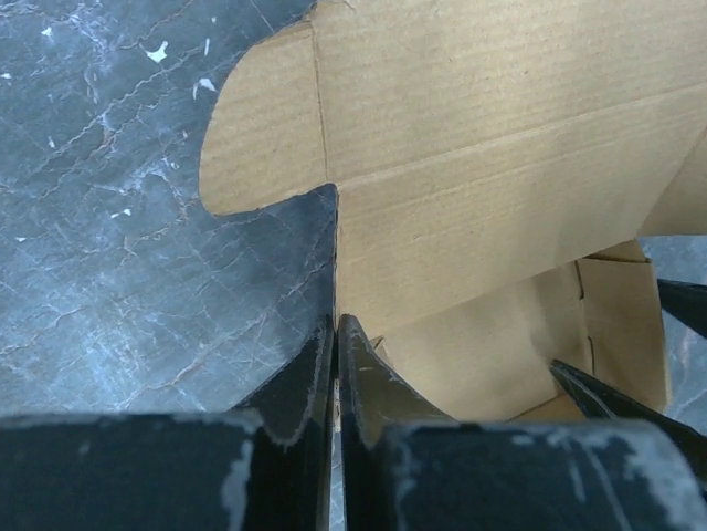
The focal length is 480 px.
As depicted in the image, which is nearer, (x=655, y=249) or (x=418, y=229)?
(x=418, y=229)

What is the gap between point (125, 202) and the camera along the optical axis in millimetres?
224

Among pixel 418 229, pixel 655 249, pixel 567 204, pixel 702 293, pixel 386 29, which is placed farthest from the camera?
pixel 655 249

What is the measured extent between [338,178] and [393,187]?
0.80 inches

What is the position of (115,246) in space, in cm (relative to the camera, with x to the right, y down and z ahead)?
(-11.4, -0.9, 22.5)

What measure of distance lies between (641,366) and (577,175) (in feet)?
0.510

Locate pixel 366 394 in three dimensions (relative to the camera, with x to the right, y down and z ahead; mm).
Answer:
(2, 23, 85)

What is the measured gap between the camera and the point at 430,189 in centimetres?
15.7

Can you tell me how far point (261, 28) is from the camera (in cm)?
23.3

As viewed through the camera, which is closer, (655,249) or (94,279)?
(94,279)

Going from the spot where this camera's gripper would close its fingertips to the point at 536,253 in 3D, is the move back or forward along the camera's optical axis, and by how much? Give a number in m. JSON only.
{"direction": "forward", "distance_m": 0.058}

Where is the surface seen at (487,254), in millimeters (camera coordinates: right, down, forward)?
(54, -4, 195)

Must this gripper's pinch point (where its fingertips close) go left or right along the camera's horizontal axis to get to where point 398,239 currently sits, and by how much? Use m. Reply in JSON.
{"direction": "right", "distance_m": 0.021}

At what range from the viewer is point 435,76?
0.128 m

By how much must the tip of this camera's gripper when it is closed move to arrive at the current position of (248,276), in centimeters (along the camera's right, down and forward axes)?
(-4.9, -1.4, 9.6)

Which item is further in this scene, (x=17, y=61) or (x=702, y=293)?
(x=702, y=293)

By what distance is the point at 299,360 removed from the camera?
10.4 cm

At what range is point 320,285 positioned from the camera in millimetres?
258

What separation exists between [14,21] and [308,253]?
0.167 metres

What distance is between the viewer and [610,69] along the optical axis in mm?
149

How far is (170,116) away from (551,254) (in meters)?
0.187

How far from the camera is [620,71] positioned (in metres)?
0.151

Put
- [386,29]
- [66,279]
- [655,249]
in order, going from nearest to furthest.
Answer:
[386,29] < [66,279] < [655,249]

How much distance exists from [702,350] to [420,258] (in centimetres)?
29.1

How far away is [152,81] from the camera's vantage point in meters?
0.221

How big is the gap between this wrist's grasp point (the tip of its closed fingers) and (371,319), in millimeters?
52

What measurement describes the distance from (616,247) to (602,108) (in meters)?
0.124
